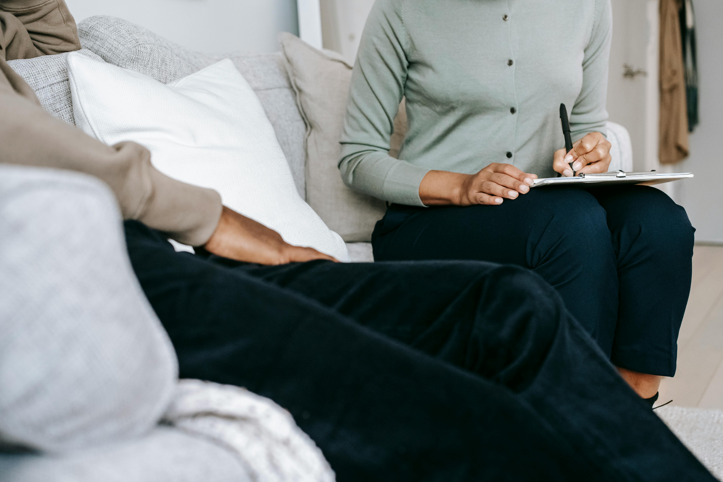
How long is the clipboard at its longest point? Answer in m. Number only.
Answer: 0.26
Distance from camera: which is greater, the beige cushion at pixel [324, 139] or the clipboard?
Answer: beige cushion
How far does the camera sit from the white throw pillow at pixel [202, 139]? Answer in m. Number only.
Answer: 1.21
